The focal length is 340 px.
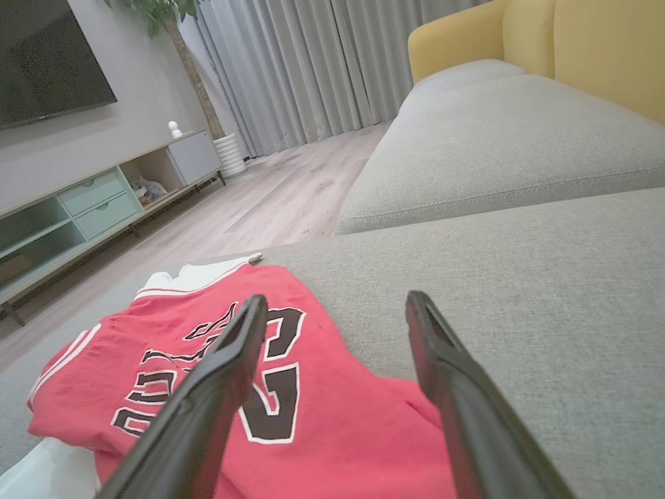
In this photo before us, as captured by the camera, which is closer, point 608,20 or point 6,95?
point 608,20

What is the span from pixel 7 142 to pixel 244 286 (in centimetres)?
243.4

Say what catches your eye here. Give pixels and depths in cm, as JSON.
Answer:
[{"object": "TV stand", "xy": [67, 221], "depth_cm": 188.3}, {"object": "jersey", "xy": [322, 398], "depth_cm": 17.2}]

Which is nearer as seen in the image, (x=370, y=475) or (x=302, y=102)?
(x=370, y=475)

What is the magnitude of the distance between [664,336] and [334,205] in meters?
1.593

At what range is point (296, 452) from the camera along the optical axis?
0.533ft

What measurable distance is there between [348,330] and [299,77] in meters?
3.830

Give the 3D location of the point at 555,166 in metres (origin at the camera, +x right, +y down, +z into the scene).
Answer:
(0.322, -0.119, 0.500)

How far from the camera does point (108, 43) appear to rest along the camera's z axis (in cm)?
262.8

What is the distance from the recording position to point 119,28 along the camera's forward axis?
2744 mm

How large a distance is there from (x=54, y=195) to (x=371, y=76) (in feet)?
9.253

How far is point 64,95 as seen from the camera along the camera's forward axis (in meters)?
2.183

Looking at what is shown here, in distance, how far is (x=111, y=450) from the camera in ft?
0.639

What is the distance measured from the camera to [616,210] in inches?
11.80

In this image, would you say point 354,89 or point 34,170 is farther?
point 354,89

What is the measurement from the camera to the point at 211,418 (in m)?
0.067

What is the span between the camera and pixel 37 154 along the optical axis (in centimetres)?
205.6

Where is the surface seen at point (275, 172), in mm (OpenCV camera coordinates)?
(-488, -649, 2989)
